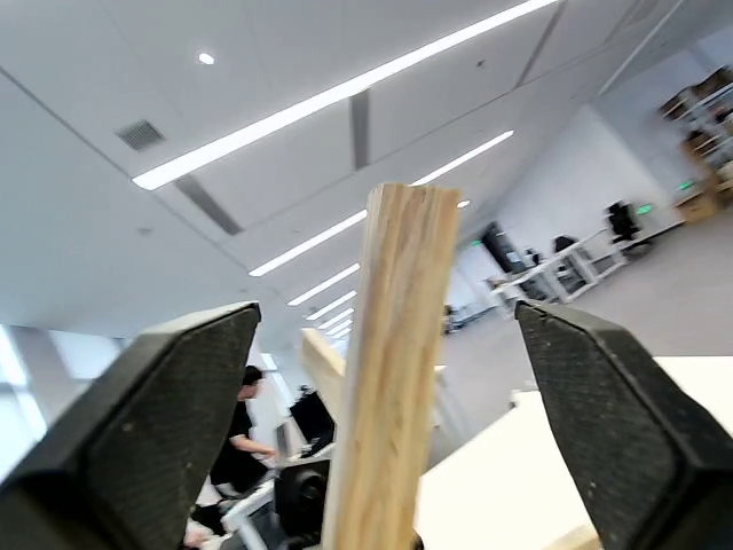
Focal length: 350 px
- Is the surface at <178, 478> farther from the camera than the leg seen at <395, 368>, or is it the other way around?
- Looking at the surface at <178, 478> and the leg seen at <395, 368>, the one further back is the leg seen at <395, 368>.
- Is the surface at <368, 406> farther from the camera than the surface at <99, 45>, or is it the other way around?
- Looking at the surface at <368, 406> and the surface at <99, 45>, the one further back is the surface at <99, 45>.
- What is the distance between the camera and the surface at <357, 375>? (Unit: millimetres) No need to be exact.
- The surface at <357, 375> appears at a camera distance of 91mm.
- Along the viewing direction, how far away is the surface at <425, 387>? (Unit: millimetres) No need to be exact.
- The camera is separated from the surface at <425, 387> by 91mm.
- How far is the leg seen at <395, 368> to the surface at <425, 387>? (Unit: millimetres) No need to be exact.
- Between the leg seen at <395, 368> and the surface at <425, 387>, the distance is 9mm.
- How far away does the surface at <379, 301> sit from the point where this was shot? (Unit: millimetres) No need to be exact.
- Measured from the camera, the surface at <379, 301> is 93mm away.
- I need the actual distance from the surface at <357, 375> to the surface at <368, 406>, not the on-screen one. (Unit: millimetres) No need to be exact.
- Measured point to point, the surface at <357, 375> and the surface at <368, 406> are 8mm apart.
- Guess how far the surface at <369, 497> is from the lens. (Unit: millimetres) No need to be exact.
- The depth of the surface at <369, 497> is 94mm.
